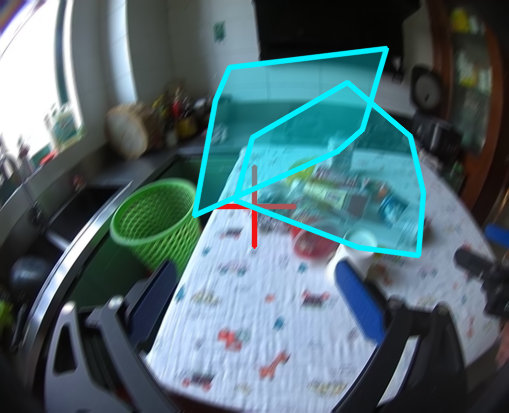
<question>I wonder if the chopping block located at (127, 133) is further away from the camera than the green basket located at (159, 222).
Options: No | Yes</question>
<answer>Yes</answer>
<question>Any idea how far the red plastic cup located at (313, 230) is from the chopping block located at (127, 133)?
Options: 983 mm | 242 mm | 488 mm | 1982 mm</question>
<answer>983 mm</answer>
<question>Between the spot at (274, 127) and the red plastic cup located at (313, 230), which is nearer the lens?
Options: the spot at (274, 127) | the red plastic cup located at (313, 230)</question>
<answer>the red plastic cup located at (313, 230)</answer>
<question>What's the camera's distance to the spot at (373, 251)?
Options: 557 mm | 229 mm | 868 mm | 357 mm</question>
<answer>229 mm</answer>
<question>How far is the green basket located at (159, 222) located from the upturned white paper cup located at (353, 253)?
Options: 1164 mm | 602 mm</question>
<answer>602 mm</answer>
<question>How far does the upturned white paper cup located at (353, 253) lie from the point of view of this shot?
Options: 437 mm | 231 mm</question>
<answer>231 mm</answer>
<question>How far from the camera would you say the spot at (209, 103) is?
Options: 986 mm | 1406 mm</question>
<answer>986 mm</answer>
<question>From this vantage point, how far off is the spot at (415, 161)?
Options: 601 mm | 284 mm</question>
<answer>601 mm</answer>
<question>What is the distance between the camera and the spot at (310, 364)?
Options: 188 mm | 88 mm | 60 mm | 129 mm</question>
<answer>188 mm</answer>
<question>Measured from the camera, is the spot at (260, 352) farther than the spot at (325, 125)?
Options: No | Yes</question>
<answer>No</answer>
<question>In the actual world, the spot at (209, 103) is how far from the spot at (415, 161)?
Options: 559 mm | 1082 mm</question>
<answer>1082 mm</answer>
